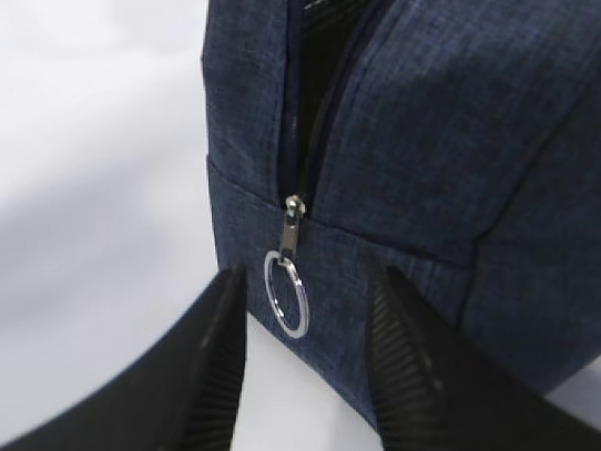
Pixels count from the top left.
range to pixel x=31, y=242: 0.303 m
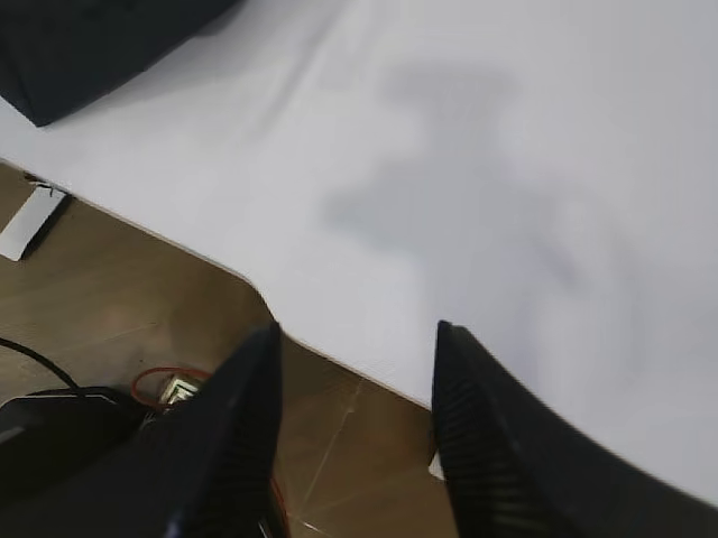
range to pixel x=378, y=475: 1.119 m
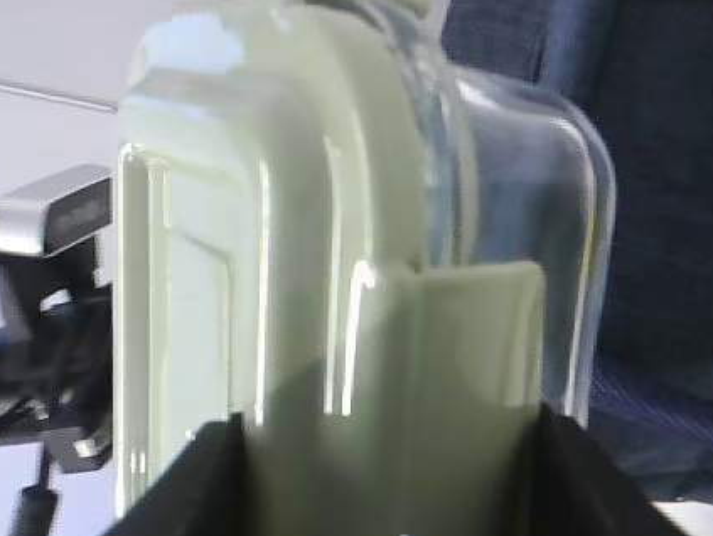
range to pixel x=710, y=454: 0.270 m
